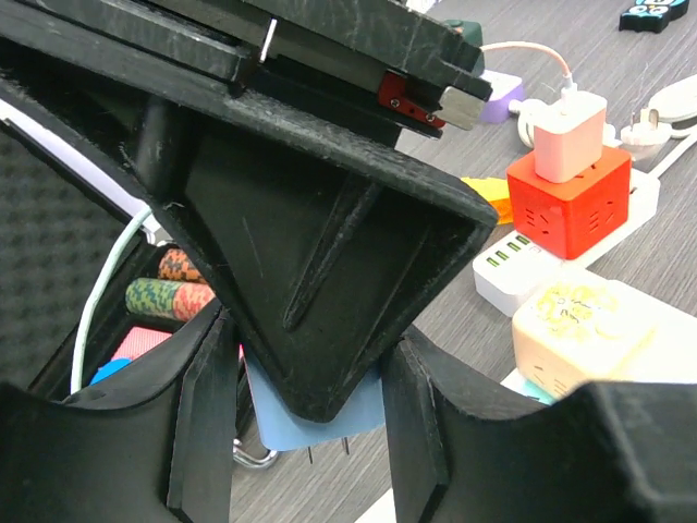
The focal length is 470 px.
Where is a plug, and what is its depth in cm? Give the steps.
Location: (645, 136)
Endpoints: (631, 120), (659, 150)
Size in the image = √((659 − 631)² + (150 − 120)²) = 41 px
True size ≈ 3.3 cm
Depth = focal length × true size / size in the image = 470 × 3.3 / 41 = 37.8 cm
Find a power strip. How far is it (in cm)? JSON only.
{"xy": [514, 267], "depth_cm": 35.7}
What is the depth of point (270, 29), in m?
0.08
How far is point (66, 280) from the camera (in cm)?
48.3
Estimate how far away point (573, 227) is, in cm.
31.9
